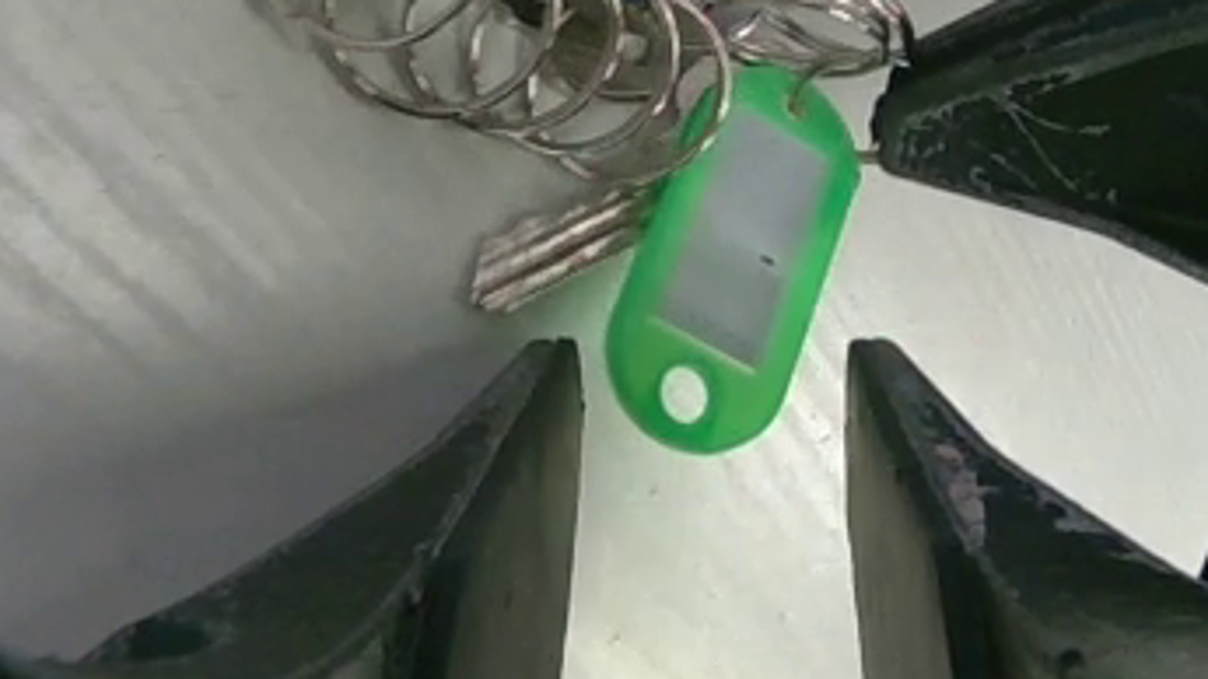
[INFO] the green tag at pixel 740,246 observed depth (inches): 6
